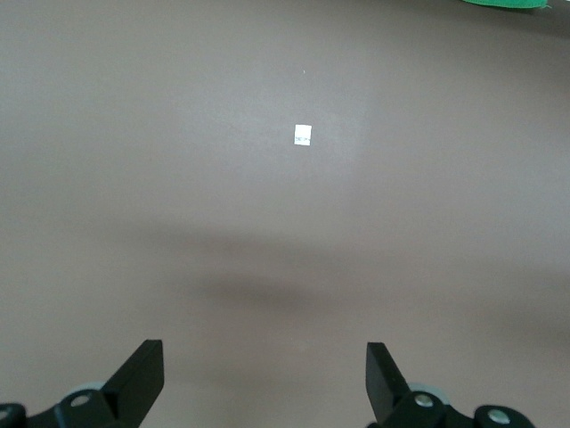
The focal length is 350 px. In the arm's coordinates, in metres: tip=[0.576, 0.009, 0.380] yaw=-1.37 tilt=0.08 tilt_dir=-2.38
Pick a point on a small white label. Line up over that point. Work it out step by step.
Small white label: at (301, 129)
Where the gripper would land: (271, 219)
Offset right in the image ≈ 0.051 m
Offset up in the image ≈ 0.139 m
Image right, in the arm's axes = (cos(yaw), sin(yaw)) = (cos(-1.37), sin(-1.37)) = (0.199, -0.980)
Image up, in the arm's axes = (-sin(yaw), cos(yaw)) = (0.980, 0.199)
Move = offset right × image right + offset up × image up = 0.051 × (0.199, -0.980) + 0.139 × (0.980, 0.199) = (0.146, -0.022) m
Target = tip + move = (0.576, 0.009) + (0.146, -0.022) = (0.722, -0.013) m
Distance to move = √(0.146² + (-0.022)²) = 0.148 m
Already lined up (within 0.02 m)? 0.148 ≥ 0.02, so no
